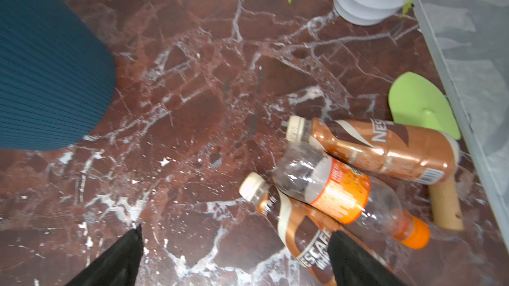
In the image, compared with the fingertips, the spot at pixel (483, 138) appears higher.
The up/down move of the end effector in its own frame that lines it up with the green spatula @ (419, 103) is 0.2 centimeters up.
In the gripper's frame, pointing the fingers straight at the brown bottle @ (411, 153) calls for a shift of 18.2 centimeters to the right and 2.1 centimeters down.
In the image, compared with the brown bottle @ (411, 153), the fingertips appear lower.
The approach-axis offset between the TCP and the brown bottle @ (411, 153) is 10.5 centimeters.
